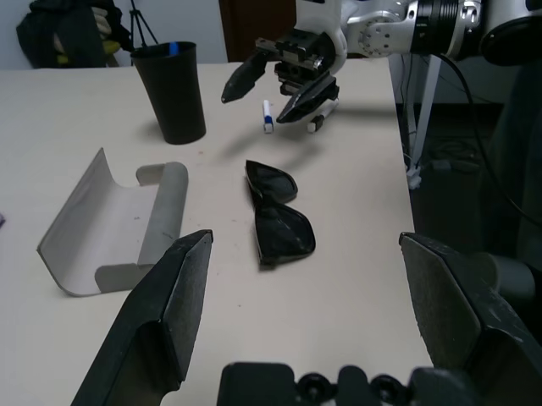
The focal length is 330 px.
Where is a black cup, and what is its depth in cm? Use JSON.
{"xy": [168, 75], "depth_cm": 38.2}
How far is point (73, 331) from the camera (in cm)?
22.8
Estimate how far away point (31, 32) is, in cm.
141.5
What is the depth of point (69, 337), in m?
0.225
